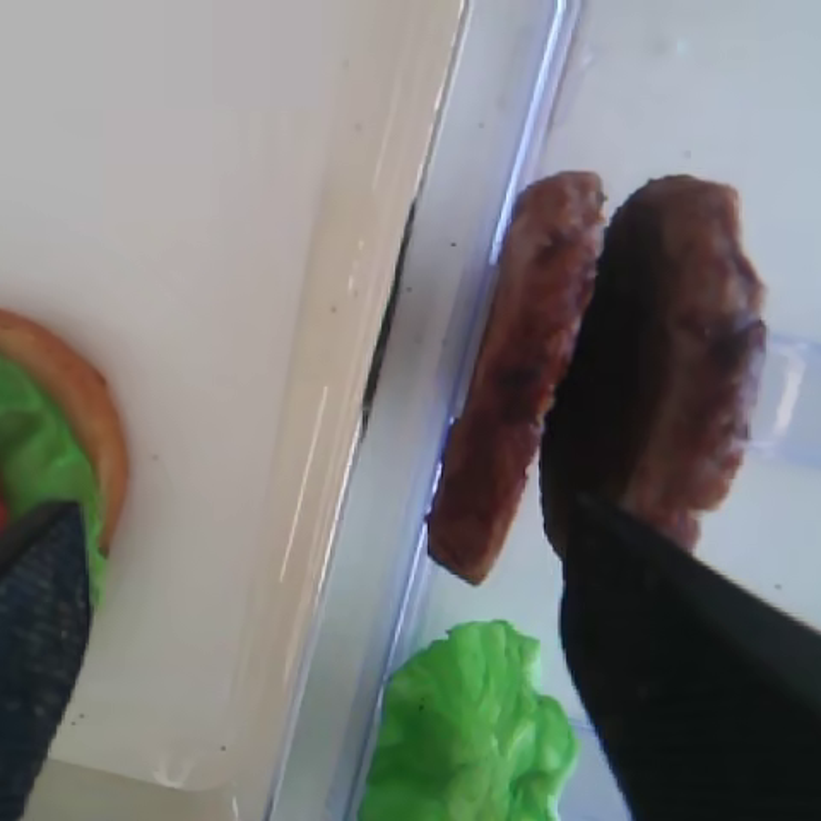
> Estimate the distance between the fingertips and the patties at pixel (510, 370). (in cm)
About 4.7cm.
